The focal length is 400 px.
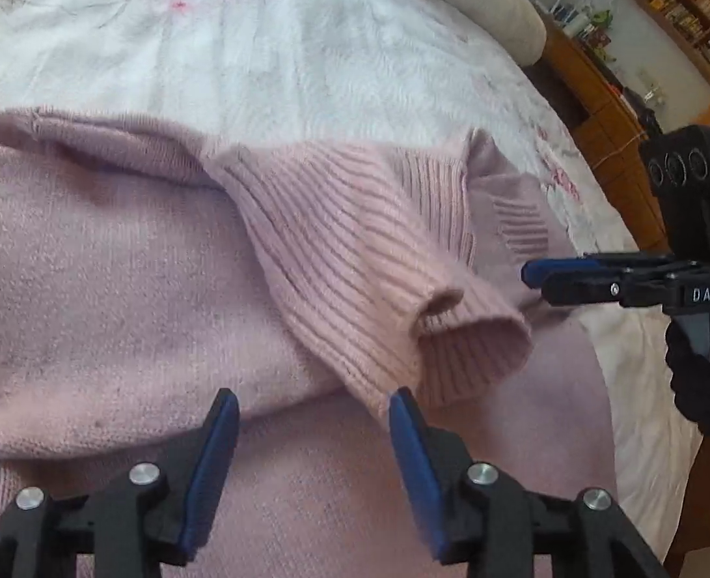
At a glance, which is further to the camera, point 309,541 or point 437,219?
point 437,219

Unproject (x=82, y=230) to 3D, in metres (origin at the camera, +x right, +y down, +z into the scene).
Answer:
(-0.124, -0.028, 0.151)

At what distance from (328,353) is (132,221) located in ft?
0.371

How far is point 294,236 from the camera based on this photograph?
0.630ft

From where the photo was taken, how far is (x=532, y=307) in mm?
292

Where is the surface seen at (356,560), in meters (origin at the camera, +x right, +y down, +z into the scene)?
(0.004, 0.120, 0.148)

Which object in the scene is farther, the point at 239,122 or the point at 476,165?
the point at 476,165

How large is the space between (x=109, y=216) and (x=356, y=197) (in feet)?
0.408

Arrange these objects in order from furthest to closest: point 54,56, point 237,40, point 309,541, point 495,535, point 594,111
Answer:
point 594,111 > point 237,40 > point 54,56 > point 309,541 > point 495,535

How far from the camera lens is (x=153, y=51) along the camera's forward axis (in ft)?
0.744

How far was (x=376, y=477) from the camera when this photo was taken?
17.4 centimetres

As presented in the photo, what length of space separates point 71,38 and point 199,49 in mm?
101

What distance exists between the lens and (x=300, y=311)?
18.3 centimetres

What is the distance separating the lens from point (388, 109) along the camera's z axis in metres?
0.326

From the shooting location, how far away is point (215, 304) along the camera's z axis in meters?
0.176

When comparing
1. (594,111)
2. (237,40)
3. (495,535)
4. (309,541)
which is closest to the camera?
(495,535)

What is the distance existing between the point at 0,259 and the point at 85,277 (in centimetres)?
4.2

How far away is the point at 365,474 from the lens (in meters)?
0.172

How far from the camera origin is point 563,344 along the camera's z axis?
30.6cm

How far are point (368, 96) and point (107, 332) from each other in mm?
281

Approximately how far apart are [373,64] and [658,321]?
0.641 m

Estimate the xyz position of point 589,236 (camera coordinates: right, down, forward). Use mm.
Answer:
(339, -77, 499)
